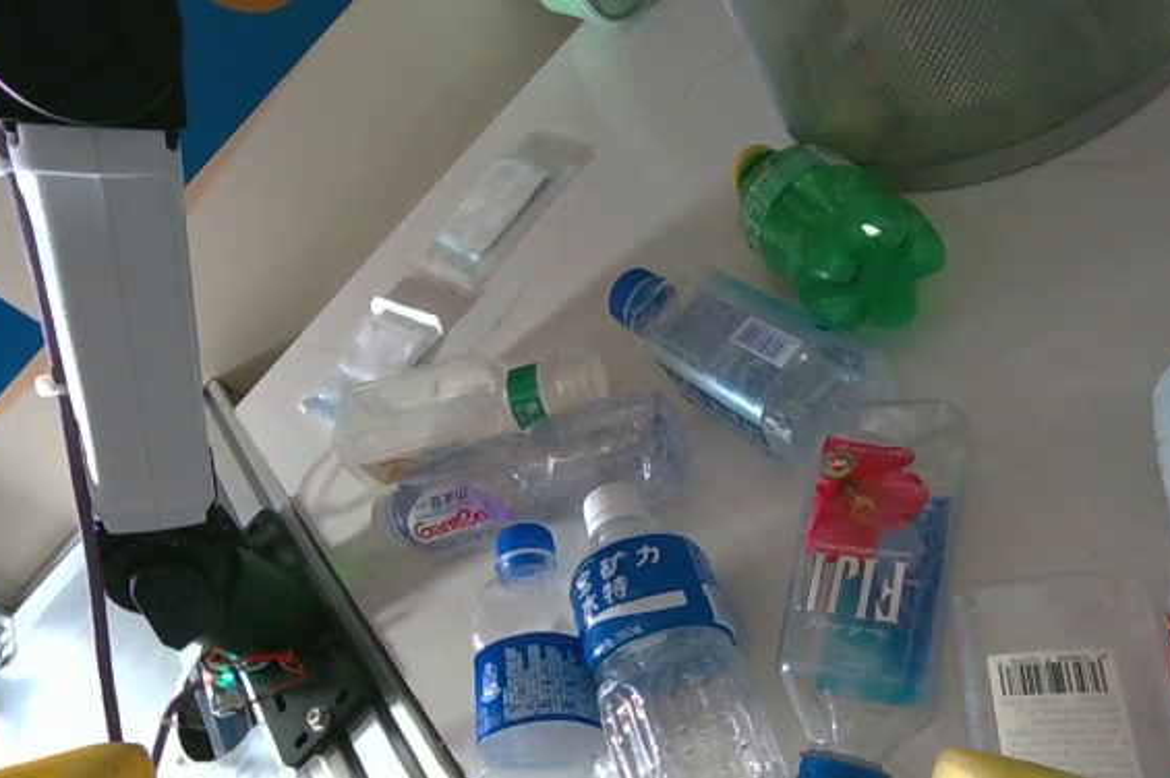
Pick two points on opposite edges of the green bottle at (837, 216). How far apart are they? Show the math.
Actual size ≈ 6.2 cm
Edges: (792, 285), (867, 173)
Size in pixels = √((867 − 792)² + (285 − 173)²) = 135 px
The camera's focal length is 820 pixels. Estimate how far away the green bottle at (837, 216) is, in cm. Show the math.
Depth = focal length × actual size ÷ size in pixels = 820 × 6.2 ÷ 135 = 37.7 cm
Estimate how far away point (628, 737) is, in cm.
30.7
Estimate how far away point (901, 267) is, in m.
0.350
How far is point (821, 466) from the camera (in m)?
0.316
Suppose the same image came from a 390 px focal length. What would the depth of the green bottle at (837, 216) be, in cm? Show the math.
Depth = focal length × actual size ÷ size in pixels = 390 × 6.2 ÷ 135 = 17.9 cm
